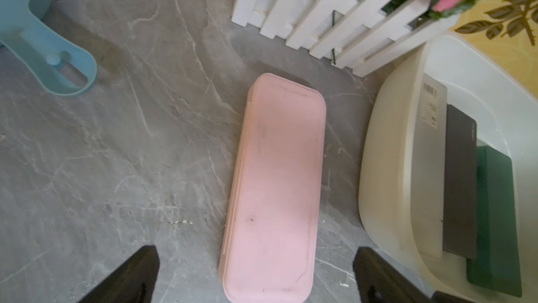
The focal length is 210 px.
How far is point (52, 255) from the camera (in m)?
0.16
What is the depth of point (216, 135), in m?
0.22
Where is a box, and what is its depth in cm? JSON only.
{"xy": [384, 160], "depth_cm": 22.9}
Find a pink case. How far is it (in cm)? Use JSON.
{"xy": [275, 191], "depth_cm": 20.1}
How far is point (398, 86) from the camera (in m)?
0.25
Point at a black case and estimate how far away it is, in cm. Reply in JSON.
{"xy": [458, 179], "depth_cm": 29.2}
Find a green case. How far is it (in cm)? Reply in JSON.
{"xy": [494, 218], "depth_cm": 29.9}
